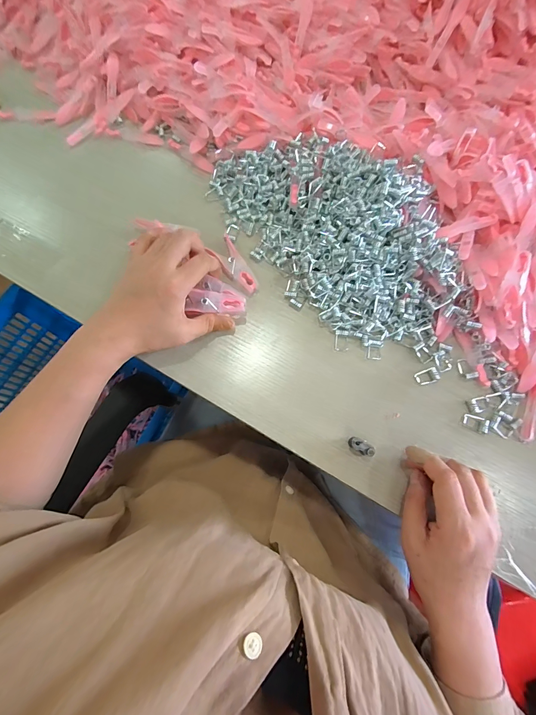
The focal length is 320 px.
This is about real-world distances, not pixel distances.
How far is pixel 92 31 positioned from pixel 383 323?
21.71 inches

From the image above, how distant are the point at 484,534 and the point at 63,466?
1.220 feet

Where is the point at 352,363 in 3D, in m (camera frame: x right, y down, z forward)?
(0.089, 0.007, 0.341)

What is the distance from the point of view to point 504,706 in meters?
0.25

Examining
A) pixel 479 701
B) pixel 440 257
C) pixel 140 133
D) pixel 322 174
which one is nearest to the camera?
pixel 479 701

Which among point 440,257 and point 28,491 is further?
point 440,257

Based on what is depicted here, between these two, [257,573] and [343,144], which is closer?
[257,573]

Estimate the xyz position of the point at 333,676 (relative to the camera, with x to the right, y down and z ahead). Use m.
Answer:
(0.036, 0.176, 0.179)

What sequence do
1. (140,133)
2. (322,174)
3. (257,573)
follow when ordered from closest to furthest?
(257,573) < (322,174) < (140,133)

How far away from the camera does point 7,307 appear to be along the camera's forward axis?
2.285 feet

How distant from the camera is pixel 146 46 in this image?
0.43 metres

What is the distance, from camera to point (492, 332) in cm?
33.7

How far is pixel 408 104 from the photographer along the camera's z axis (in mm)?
443

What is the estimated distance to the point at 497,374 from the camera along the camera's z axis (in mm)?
335

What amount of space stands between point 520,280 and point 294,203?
10.21 inches

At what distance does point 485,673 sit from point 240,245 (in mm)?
445

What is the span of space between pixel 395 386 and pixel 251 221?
0.837 ft

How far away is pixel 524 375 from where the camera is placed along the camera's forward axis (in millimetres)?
332

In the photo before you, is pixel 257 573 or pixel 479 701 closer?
pixel 257 573

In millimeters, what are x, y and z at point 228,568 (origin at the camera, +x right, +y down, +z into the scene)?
(-26, 140, 214)

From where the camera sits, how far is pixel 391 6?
0.45 meters

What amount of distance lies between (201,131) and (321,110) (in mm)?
153

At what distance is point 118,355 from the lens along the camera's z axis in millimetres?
301
